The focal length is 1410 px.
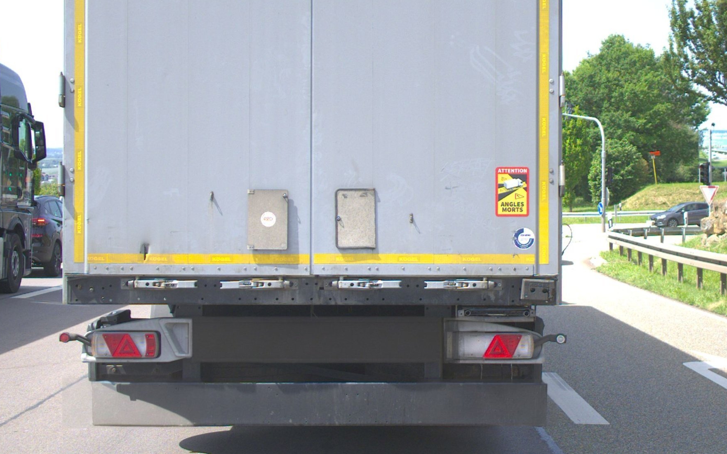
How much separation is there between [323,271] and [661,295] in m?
18.6

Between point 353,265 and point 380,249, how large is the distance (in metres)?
0.29

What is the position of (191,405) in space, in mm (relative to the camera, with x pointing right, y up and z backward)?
(-880, -908, -7228)

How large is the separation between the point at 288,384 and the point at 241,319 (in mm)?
1125

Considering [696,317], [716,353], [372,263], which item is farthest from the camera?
[696,317]

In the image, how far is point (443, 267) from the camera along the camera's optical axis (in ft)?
23.2

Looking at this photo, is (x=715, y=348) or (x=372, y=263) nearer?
(x=372, y=263)

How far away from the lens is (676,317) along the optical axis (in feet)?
64.9

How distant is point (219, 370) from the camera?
26.6 ft

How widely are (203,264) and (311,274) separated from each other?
1.77 feet

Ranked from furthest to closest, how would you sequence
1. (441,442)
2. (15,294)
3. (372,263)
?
(15,294)
(441,442)
(372,263)

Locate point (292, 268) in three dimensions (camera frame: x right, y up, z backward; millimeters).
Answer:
(-354, -208, -7053)

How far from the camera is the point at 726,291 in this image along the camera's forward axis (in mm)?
24783

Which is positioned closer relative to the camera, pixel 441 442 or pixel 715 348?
pixel 441 442

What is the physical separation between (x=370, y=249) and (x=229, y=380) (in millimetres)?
1251

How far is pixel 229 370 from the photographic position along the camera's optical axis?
8127 mm

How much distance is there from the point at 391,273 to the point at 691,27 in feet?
96.8

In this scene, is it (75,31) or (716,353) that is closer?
(75,31)

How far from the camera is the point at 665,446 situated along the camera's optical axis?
29.7 ft

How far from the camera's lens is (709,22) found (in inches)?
1384

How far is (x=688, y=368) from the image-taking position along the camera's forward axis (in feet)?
44.1

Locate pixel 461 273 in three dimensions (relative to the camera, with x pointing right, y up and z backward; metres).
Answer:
(0.49, -0.23, -7.04)

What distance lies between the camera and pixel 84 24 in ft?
23.3
